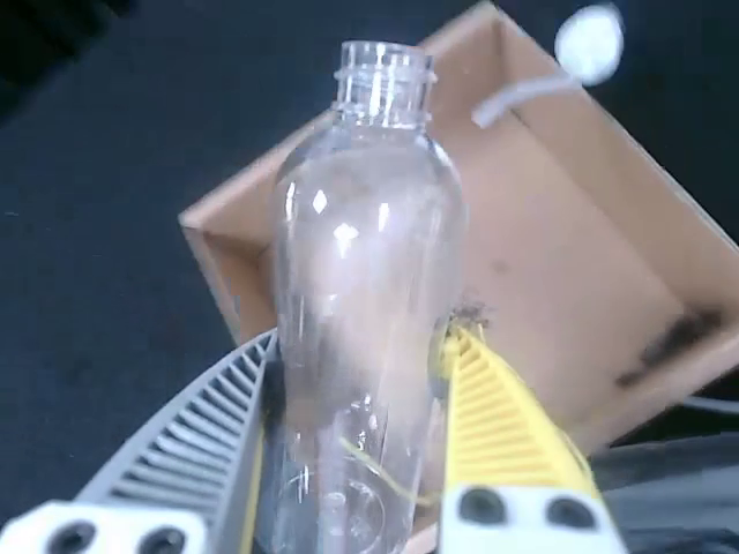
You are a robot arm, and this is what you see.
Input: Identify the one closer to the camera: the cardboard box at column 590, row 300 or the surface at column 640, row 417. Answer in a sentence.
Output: For the cardboard box at column 590, row 300 versus the surface at column 640, row 417, closer to the camera is the surface at column 640, row 417.
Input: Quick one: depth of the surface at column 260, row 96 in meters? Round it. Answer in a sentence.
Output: The camera sees the surface at column 260, row 96 at a depth of 0.40 m.
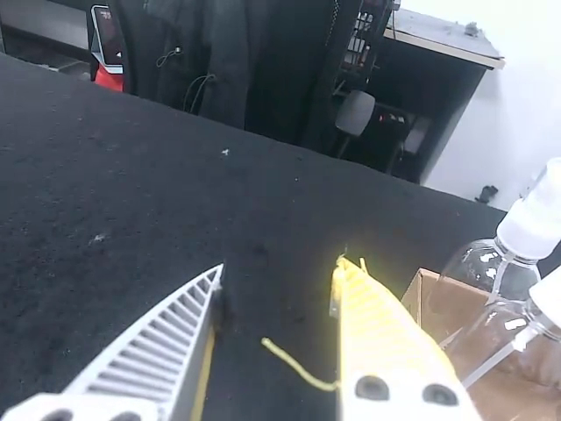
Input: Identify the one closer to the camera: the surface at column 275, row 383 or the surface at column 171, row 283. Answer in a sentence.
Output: For the surface at column 275, row 383 versus the surface at column 171, row 283, closer to the camera is the surface at column 275, row 383.
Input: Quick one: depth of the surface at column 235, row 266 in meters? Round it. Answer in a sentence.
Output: The camera sees the surface at column 235, row 266 at a depth of 0.33 m.
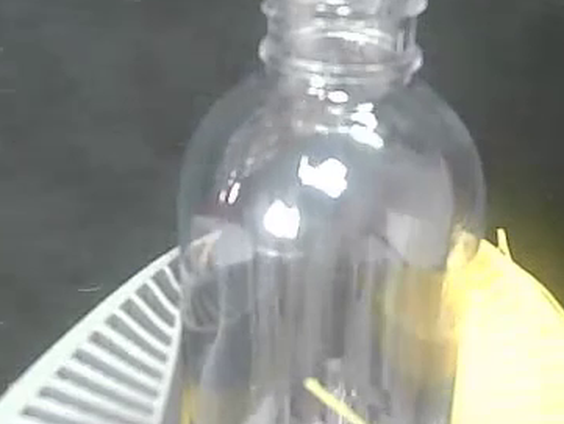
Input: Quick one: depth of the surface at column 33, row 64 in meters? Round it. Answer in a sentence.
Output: The camera sees the surface at column 33, row 64 at a depth of 0.24 m.
